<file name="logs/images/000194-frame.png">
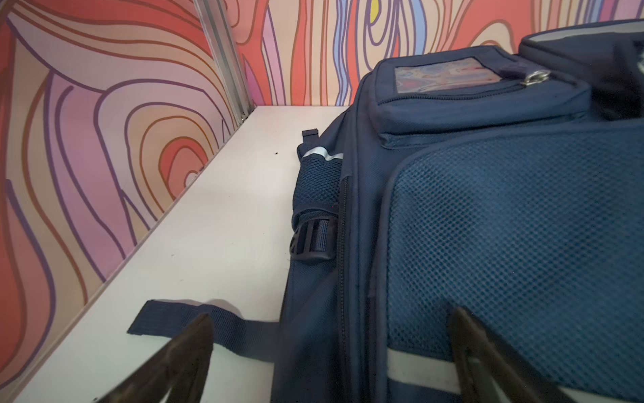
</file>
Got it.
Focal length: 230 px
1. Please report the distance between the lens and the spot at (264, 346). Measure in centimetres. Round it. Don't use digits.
seventeen centimetres
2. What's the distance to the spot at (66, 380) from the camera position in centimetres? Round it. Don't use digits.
seventeen centimetres
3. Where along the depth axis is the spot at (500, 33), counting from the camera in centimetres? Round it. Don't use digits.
thirty-four centimetres
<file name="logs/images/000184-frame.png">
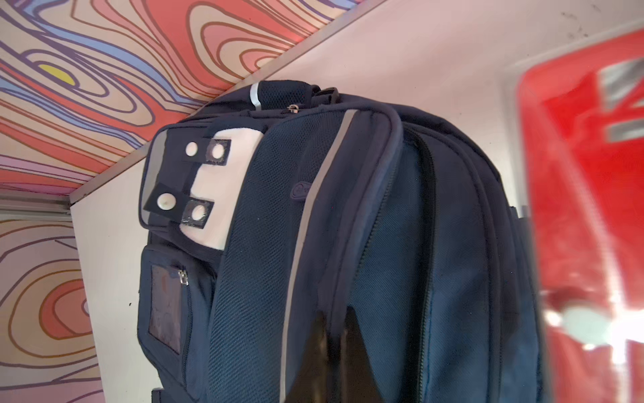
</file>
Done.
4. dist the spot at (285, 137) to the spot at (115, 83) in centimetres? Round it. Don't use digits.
thirty centimetres
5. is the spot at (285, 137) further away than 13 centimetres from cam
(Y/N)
Y
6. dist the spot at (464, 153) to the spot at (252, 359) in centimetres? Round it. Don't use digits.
twenty-one centimetres
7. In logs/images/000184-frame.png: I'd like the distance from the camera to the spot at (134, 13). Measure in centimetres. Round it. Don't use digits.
twenty-six centimetres
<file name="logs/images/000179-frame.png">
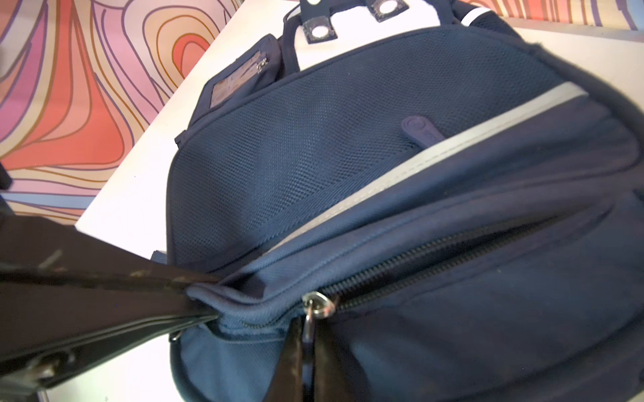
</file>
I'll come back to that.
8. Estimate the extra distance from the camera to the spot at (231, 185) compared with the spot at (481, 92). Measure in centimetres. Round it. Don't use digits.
three centimetres
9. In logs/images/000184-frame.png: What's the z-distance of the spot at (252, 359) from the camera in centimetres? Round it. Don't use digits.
sixteen centimetres
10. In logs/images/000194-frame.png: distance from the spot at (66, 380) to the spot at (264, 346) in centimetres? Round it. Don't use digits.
fifteen centimetres
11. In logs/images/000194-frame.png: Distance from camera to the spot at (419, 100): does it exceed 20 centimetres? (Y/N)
N
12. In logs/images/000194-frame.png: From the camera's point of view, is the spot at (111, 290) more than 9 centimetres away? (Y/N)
Y
